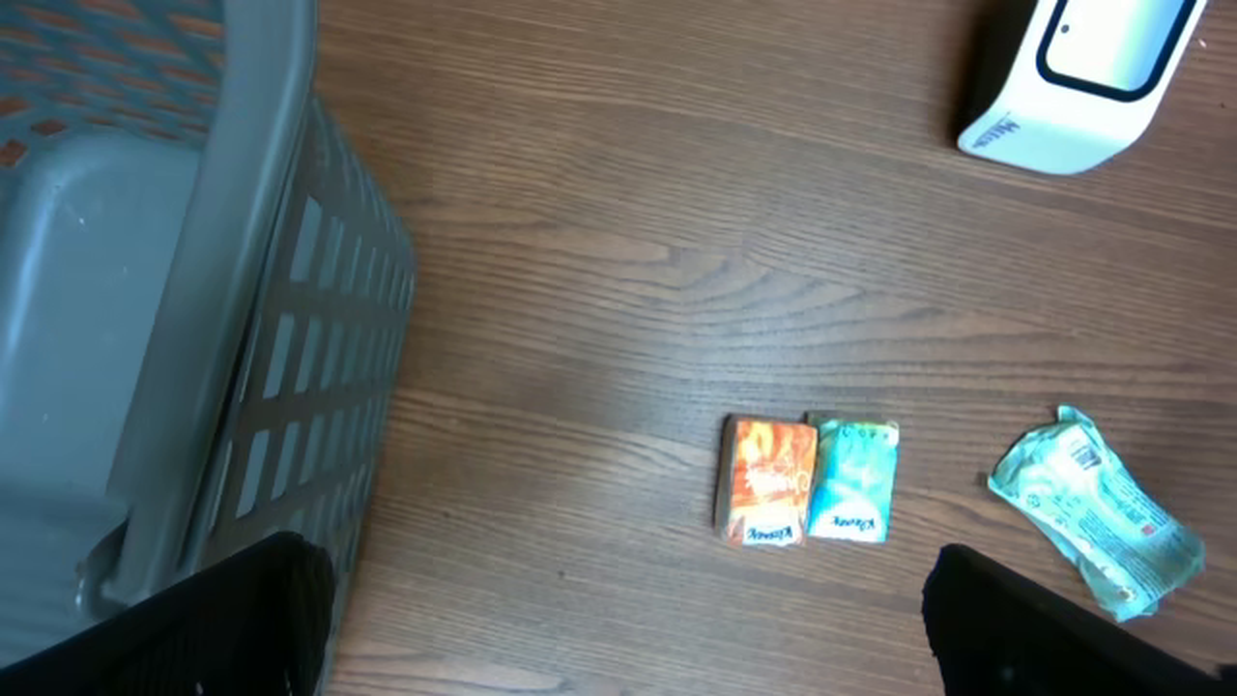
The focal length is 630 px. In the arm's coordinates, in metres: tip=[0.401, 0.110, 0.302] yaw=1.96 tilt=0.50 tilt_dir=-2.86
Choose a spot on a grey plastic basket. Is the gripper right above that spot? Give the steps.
Grey plastic basket: at (207, 250)
Going straight down, the gripper lands at: (590, 423)
Offset right in the picture ~ -0.075 m
Offset up in the picture ~ 0.052 m
Picture right, in the arm's axes = (cos(yaw), sin(yaw)) = (cos(1.96), sin(1.96)) = (-0.379, 0.925)
Picture up, in the arm's axes = (-sin(yaw), cos(yaw)) = (-0.925, -0.379)
Move = offset right * picture right + offset up * picture up = -0.075 * (-0.379, 0.925) + 0.052 * (-0.925, -0.379) = (-0.020, -0.089) m
Target = tip + move = (0.401, 0.110) + (-0.020, -0.089) = (0.381, 0.021) m
Length of the move = sqrt((-0.020)**2 + (-0.089)**2) = 0.091 m
Lined up (within 0.02 m)? 0.091 >= 0.02, so no
